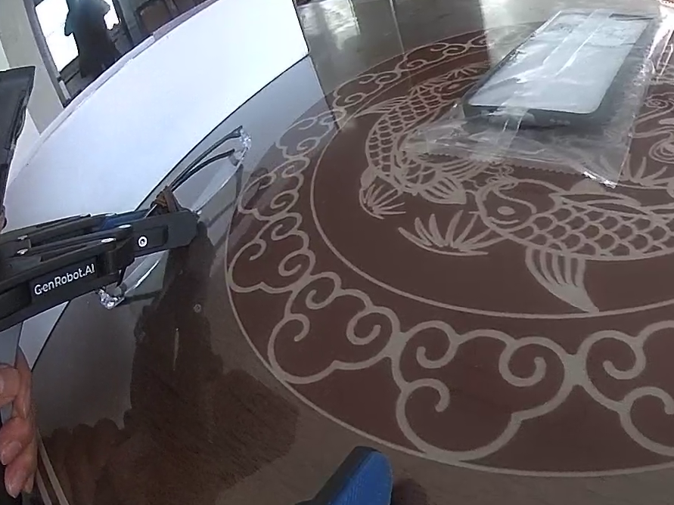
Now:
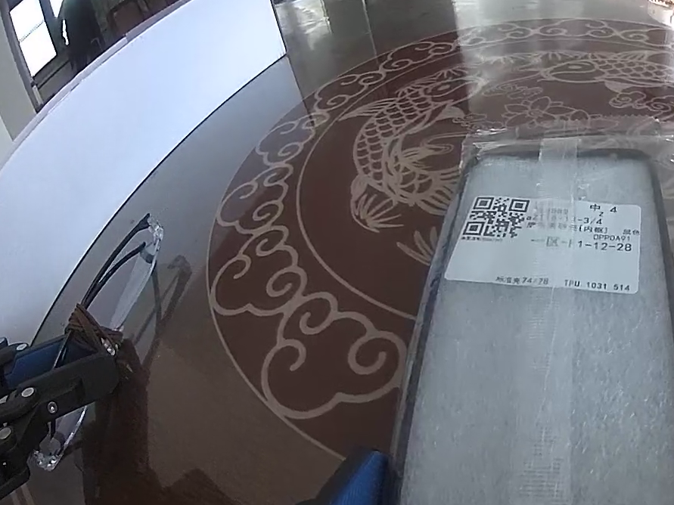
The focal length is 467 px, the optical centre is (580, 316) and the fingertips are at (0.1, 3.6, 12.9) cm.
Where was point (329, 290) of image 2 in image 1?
[334, 270]
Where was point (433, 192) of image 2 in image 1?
[435, 182]
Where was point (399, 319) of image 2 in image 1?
[394, 296]
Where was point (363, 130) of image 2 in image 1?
[376, 126]
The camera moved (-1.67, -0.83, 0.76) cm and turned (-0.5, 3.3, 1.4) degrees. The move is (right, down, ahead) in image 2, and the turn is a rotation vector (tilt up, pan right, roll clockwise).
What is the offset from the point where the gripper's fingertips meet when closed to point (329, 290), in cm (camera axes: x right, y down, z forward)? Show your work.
Match in image 1: (334, 270)
Lens distortion: significant, but it mostly cancels in the depth
Corrected for the turn = (334, 270) rotated by (0.5, -3.3, -1.4) degrees = (297, 271)
Disparity in x = 297 - 329 = -32 px
Pixels from centre = 297 - 580 = -283 px
Depth = (focal length × move right - pixels from centre × move ahead) / disparity = (467 × (-1.67) - (-283) × 0.76) / (-32) = (-779.89 - (-215.08)) / (-32) = -564.81 / (-32) = 17.7 cm
Right of the camera ≈ -10.6 cm
Down from the camera ≈ -1.1 cm
From the fingertips = (right, down, depth) - fingertips = (-10.6, -1.1, 17.7) - (0.1, 3.6, 12.9) = (-10.7, -4.7, 4.8) cm
Between the fingers? no
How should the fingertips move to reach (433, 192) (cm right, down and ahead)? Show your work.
Match in image 1: (435, 182)
Lens distortion: small
Corrected for the turn = (435, 182) rotated by (0.5, -3.3, -1.4) degrees = (401, 179)
Disparity in x = 401 - 433 = -32 px
Pixels from centre = 401 - 580 = -179 px
Depth = (focal length × move right - pixels from centre × move ahead) / disparity = (467 × (-1.67) - (-179) × 0.76) / (-32) = (-779.89 - (-136.04)) / (-32) = -643.85 / (-32) = 20.1 cm
Right of the camera ≈ -6.8 cm
Down from the camera ≈ -5.7 cm
From the fingertips = (right, down, depth) - fingertips = (-6.8, -5.7, 20.1) - (0.1, 3.6, 12.9) = (-6.9, -9.3, 7.2) cm
Between the fingers? no
